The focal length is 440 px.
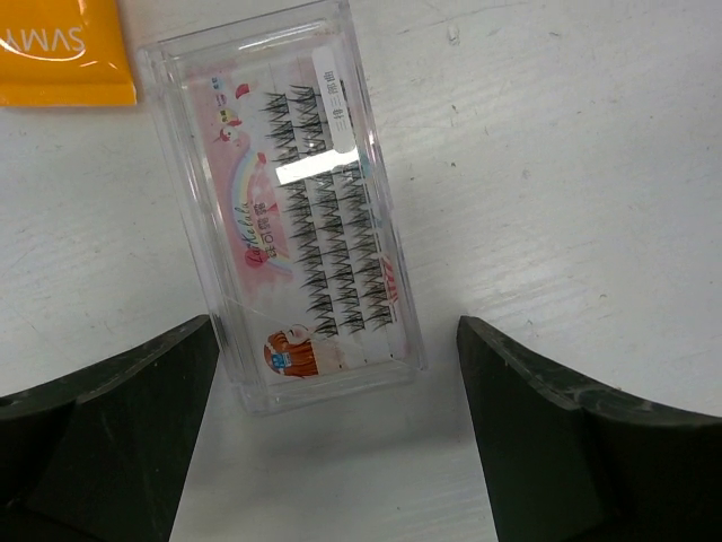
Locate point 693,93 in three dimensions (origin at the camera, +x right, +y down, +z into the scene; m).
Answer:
(0.108, -0.058, 0.138)

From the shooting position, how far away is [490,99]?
13.9 cm

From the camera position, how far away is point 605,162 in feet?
0.467

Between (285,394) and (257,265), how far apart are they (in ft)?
0.153

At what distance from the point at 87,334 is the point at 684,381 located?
0.210m

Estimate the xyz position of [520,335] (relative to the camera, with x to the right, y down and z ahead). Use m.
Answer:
(0.058, 0.021, 0.152)

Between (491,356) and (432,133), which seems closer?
(491,356)

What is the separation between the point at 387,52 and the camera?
137 mm

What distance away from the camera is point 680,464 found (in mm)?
50

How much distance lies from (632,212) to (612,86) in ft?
0.134

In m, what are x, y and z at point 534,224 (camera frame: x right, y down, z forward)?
(0.060, -0.017, 0.146)

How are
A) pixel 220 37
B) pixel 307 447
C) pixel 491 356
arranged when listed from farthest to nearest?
pixel 307 447
pixel 220 37
pixel 491 356

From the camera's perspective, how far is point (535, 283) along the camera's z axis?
0.489 ft

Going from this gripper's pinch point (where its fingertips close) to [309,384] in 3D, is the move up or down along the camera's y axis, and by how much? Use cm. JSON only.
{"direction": "down", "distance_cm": 2.2}

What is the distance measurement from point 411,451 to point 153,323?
10.1 centimetres

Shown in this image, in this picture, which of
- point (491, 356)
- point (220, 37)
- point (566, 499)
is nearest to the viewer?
point (566, 499)

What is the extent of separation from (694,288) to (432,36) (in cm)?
12.1

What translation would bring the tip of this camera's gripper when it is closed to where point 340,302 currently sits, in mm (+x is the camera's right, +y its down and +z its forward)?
(1, -8, 1)

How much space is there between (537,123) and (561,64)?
0.062 feet

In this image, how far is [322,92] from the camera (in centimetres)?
13.9

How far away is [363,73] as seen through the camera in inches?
5.45

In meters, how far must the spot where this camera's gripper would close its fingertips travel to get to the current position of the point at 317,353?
0.013

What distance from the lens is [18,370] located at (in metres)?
0.155

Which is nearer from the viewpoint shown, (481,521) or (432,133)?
(432,133)

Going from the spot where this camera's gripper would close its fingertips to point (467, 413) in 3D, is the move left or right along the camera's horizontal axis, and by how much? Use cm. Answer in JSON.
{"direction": "right", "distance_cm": 4.6}

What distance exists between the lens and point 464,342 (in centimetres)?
14.3

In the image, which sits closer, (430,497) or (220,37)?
(220,37)
